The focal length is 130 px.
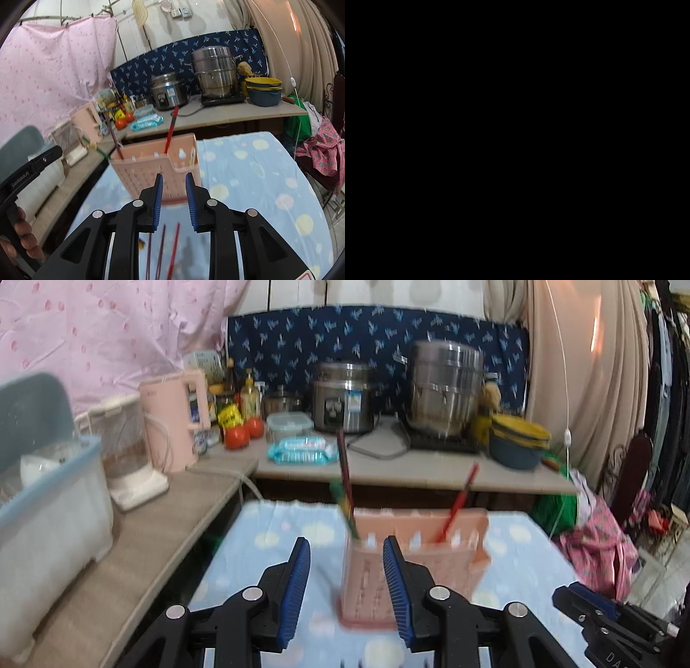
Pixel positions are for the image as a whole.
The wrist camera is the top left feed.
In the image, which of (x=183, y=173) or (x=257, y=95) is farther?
(x=257, y=95)

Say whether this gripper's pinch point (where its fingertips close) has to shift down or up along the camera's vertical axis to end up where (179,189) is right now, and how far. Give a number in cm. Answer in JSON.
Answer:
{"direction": "down", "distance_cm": 5.9}

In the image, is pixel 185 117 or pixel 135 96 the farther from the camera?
pixel 135 96

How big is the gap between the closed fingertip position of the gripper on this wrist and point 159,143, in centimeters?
17.0

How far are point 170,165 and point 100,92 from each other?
1.163 m

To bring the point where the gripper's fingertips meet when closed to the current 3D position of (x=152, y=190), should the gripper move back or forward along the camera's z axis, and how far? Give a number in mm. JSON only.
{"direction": "back", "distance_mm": 38}

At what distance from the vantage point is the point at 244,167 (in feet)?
1.103

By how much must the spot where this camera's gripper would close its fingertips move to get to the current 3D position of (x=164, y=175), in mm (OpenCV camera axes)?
(-19, 25, 130)

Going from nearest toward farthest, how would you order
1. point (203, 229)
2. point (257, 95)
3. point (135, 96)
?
point (203, 229)
point (257, 95)
point (135, 96)

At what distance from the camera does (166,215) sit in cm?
27.7

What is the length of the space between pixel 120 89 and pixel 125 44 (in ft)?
1.662

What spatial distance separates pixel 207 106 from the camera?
2.557 ft

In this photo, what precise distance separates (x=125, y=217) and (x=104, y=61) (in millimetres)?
1378

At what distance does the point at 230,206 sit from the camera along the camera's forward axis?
25.2cm

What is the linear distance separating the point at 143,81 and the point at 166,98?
449 mm

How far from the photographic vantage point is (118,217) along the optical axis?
61 mm

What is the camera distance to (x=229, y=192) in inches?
11.23

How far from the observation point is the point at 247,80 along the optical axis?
62.3 centimetres

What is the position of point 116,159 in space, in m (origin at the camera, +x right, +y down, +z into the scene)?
(-0.131, 0.034, 0.288)

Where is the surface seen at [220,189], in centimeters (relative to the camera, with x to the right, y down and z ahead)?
(11.6, 11.0, 30.1)

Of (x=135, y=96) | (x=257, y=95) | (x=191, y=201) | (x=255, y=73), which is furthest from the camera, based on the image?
(x=135, y=96)

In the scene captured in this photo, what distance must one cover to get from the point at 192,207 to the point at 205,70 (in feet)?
2.547

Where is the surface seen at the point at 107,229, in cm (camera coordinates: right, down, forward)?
(-3.9, 5.0, 6.1)

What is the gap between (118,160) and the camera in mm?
295

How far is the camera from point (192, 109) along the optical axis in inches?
32.48

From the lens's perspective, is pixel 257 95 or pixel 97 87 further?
pixel 97 87

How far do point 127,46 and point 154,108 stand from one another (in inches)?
30.55
